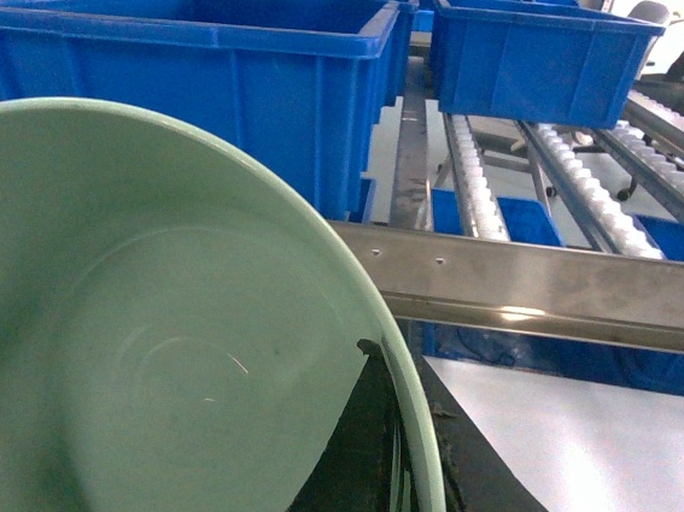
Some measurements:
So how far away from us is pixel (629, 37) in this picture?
About 76.7 cm.
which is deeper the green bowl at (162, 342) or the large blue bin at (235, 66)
the large blue bin
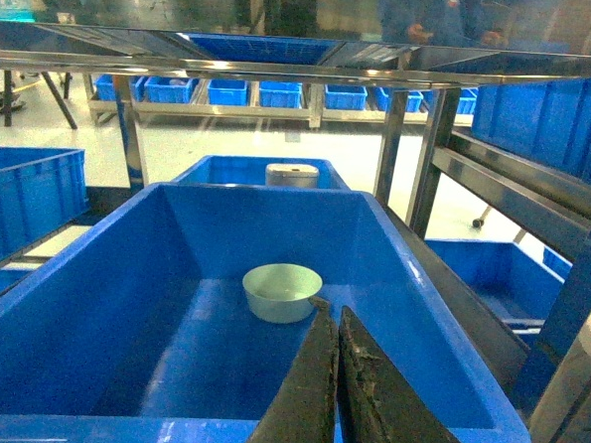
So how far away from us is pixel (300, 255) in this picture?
About 67.8 cm.
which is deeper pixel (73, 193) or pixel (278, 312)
pixel (73, 193)
